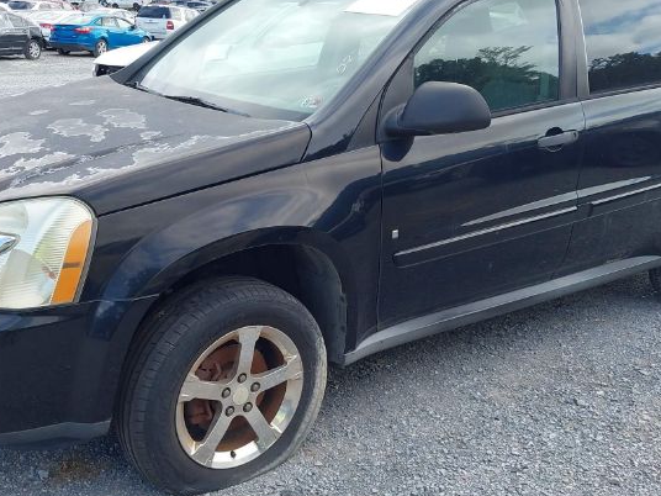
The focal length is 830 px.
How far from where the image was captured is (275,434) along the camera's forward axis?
2.96 metres

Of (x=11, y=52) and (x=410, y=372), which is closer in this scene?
(x=410, y=372)

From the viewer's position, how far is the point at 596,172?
147 inches

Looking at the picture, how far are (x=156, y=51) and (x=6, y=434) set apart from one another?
215 cm

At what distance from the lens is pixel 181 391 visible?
8.74 ft

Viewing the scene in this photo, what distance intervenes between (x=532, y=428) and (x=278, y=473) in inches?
42.5

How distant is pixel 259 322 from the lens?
277 centimetres

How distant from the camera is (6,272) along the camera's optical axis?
2402 millimetres

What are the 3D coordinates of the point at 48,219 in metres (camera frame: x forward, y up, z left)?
(2.42, 0.09, 0.83)

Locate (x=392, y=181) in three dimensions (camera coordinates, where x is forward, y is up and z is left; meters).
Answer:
(3.02, 0.24, -0.23)

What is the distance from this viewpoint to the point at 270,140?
2.81 m

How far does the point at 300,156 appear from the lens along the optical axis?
2.83 metres

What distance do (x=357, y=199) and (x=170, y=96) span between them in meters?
1.03

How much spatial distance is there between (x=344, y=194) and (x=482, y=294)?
947 mm

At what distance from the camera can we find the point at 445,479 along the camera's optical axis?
3008mm

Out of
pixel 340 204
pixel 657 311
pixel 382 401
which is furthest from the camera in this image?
pixel 657 311

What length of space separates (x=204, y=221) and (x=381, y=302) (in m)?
0.88

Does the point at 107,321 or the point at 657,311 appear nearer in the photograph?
the point at 107,321

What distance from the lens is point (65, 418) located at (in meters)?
2.54

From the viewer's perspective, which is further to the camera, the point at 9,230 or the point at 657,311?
the point at 657,311

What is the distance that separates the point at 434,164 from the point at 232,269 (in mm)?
859

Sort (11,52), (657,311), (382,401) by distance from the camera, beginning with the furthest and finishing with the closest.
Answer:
(11,52) > (657,311) > (382,401)

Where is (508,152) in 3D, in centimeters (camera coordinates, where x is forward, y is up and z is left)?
(335, 38, -71)
